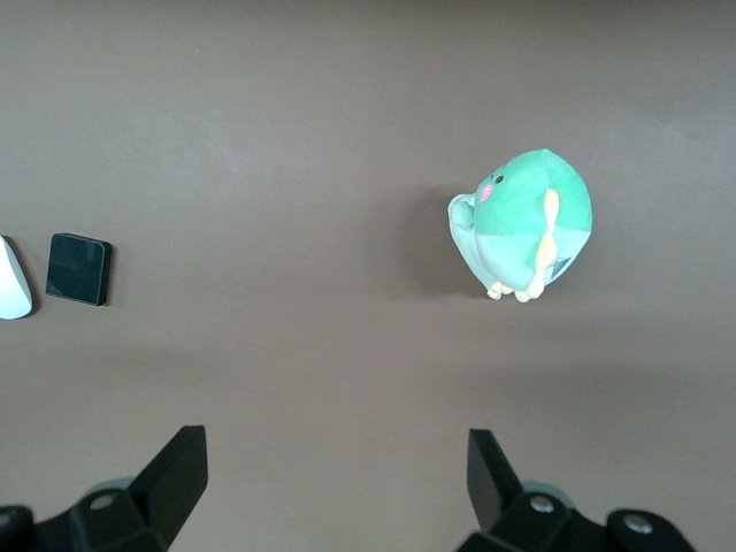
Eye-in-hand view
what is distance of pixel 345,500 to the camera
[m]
Approx. 0.607 meters
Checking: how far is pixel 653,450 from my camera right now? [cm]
Approx. 57.1 centimeters
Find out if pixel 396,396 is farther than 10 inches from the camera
Yes
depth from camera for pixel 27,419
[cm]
Approx. 62.1 centimeters
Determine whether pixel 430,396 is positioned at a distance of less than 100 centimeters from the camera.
Yes
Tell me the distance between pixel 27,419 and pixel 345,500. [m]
Approx. 0.462 meters
